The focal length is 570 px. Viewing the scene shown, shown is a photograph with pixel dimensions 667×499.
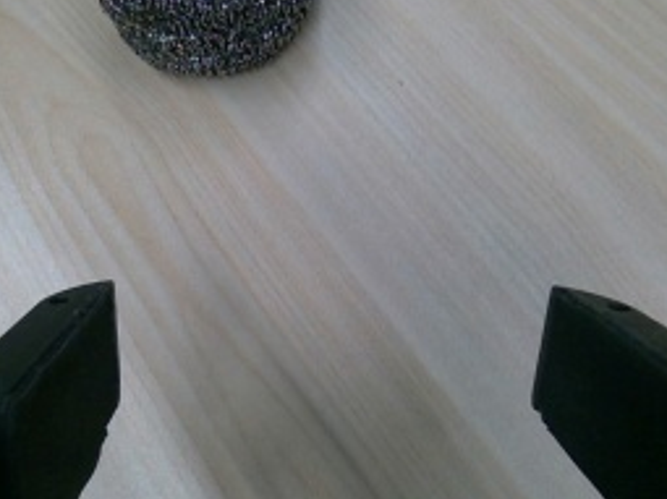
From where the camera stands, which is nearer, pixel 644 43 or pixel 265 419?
pixel 265 419

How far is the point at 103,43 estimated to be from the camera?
15.7 cm

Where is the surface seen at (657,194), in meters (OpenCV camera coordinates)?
(0.081, -0.014, 0.153)

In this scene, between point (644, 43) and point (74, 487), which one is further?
point (644, 43)

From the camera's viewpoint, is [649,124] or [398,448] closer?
[398,448]

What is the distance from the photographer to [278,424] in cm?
13.4

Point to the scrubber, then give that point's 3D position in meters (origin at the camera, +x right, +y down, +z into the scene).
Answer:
(207, 1), at (-0.029, -0.056, 0.128)

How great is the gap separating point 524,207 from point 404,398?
0.188 feet

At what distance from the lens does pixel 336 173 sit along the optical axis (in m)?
0.15

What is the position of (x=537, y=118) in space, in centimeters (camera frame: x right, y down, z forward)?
(5.3, -3.4, 15.7)

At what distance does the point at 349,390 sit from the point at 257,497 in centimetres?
3.3

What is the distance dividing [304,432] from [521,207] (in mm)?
78

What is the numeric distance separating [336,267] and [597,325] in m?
0.07

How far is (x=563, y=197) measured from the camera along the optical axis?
5.98 inches

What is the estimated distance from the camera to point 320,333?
0.14m

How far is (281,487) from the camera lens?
0.13 m

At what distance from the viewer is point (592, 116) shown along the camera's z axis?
0.16 meters

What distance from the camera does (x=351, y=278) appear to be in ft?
0.47
